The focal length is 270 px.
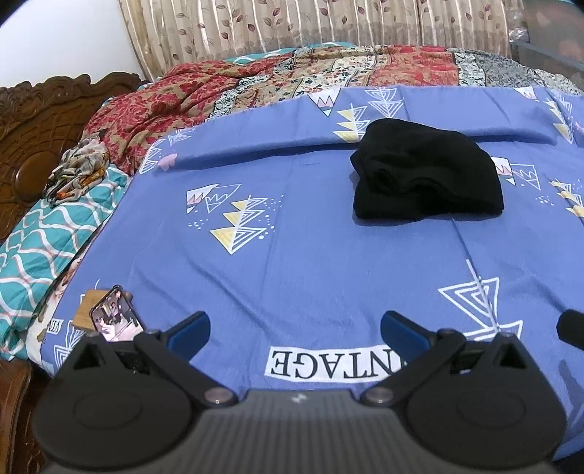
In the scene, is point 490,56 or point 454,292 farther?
point 490,56

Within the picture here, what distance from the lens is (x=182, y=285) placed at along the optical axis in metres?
0.335

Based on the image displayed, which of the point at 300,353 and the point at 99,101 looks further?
the point at 99,101

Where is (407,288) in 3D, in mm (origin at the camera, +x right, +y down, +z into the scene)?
(116, 44, 273)

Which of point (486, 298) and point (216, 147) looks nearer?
point (486, 298)

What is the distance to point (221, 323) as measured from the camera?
28.5 cm

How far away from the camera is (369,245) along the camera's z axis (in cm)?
33.1

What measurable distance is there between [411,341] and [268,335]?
187 mm

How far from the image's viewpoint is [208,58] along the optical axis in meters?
1.087

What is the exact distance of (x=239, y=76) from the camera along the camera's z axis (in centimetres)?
92.5

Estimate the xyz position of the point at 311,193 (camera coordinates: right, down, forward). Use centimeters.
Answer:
(2.1, -9.0, 43.6)

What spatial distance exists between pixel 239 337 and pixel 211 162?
1.547ft

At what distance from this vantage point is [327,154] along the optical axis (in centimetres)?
52.0

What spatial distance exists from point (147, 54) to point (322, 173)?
138.1cm

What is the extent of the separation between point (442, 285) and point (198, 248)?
0.326 m

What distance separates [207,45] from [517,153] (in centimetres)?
138.8

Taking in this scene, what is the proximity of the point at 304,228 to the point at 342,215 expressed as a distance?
0.188 feet

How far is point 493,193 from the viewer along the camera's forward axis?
29.6 centimetres

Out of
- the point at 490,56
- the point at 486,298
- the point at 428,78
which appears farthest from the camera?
the point at 490,56

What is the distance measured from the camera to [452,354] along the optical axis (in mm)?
74

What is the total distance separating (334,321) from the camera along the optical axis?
26.5 cm

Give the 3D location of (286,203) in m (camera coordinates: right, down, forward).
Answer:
(-0.020, -0.070, 0.425)

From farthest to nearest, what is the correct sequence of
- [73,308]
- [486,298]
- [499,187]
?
[73,308] → [499,187] → [486,298]
